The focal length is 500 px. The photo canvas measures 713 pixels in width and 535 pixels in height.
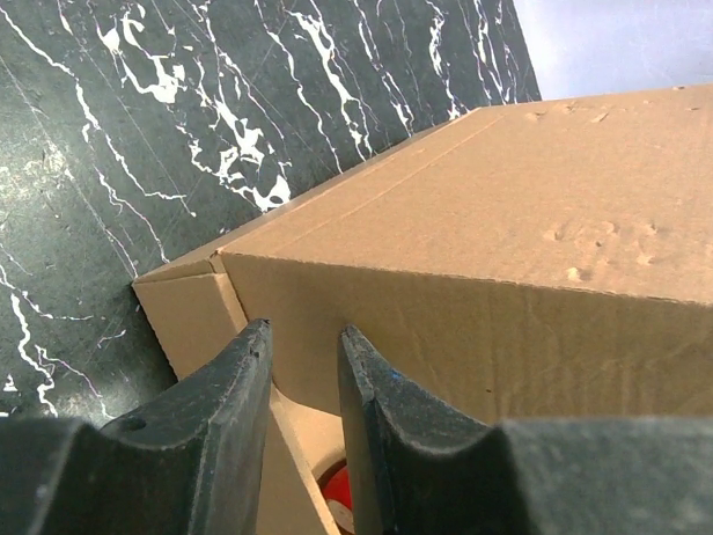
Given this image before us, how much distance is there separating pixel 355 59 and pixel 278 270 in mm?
247

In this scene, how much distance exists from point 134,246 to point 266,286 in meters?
0.08

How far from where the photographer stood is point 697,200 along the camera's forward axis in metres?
0.14

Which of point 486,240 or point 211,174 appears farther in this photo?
point 211,174

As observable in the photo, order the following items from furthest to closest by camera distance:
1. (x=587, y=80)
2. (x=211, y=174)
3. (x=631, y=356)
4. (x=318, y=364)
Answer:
(x=587, y=80), (x=211, y=174), (x=318, y=364), (x=631, y=356)

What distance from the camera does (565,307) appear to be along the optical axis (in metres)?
0.11

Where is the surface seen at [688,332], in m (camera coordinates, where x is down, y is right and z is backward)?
(0.013, 0.064, -0.102)

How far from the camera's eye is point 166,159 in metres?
0.23

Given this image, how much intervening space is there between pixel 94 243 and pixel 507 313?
0.16 m

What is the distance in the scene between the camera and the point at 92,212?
19.6 centimetres

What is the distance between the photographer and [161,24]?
0.23m

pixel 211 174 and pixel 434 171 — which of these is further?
pixel 211 174

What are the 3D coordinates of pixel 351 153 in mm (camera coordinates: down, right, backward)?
(-76, -4, -337)

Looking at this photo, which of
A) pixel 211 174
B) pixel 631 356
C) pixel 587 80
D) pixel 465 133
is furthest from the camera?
pixel 587 80

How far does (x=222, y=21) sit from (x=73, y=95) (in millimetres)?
101

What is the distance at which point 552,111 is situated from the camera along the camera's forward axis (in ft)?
0.90

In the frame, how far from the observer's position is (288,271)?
0.500 ft

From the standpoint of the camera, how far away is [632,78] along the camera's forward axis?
0.64 metres

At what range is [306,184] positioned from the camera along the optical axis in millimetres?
299

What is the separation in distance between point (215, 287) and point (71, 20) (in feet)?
0.44

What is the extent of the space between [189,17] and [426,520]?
0.26 meters

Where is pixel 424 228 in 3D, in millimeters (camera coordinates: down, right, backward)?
(-12, 20, -156)
